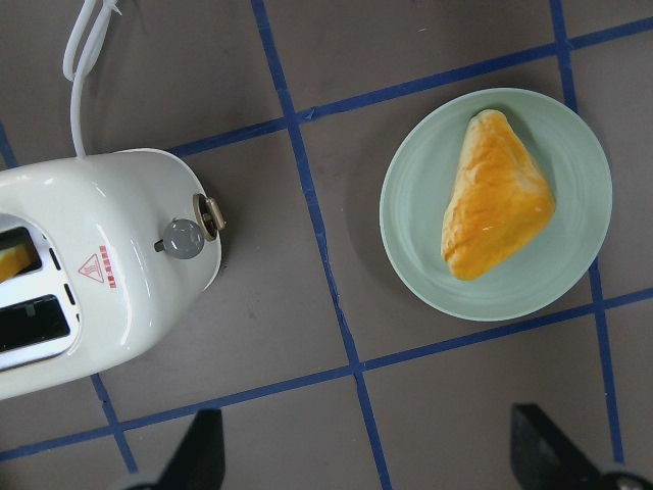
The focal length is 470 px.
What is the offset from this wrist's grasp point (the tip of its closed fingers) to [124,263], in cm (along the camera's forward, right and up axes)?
(10.6, -12.8, 4.8)

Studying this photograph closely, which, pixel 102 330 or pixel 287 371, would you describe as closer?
pixel 102 330

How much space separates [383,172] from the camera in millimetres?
415

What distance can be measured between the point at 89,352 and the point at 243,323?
0.17 metres

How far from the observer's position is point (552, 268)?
0.42 metres

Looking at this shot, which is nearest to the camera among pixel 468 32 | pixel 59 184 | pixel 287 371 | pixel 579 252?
pixel 59 184

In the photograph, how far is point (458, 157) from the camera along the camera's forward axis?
0.41 metres

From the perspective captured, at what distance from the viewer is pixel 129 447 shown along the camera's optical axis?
471 mm

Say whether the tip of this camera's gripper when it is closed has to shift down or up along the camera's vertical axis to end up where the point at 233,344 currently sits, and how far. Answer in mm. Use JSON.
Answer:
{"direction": "down", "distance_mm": 37}

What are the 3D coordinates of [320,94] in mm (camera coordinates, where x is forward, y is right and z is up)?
(399, -10, 125)

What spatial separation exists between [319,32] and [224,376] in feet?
1.06

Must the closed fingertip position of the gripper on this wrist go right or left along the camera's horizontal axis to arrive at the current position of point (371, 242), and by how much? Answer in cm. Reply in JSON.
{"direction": "right", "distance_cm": 2.5}

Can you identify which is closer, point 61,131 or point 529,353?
point 61,131

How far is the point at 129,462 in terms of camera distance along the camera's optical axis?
1.559 feet

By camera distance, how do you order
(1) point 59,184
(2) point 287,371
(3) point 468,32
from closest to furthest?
(1) point 59,184
(3) point 468,32
(2) point 287,371

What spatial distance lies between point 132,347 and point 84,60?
0.24 m

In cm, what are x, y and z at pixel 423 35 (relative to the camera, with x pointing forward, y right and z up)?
(39.0, 7.6, 17.1)

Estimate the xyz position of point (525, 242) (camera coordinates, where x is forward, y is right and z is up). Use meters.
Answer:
(0.401, 0.164, 0.000)

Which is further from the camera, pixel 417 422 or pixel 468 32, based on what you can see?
pixel 417 422

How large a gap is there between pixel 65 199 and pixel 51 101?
19.1 centimetres

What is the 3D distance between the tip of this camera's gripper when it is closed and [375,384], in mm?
311

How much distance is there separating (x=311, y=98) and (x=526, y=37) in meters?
0.19

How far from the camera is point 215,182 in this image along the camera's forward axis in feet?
1.36

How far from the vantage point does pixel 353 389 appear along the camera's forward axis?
460 millimetres

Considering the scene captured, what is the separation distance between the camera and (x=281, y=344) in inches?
17.66

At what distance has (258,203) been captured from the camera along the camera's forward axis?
41.8cm

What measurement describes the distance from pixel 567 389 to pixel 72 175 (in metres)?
0.47
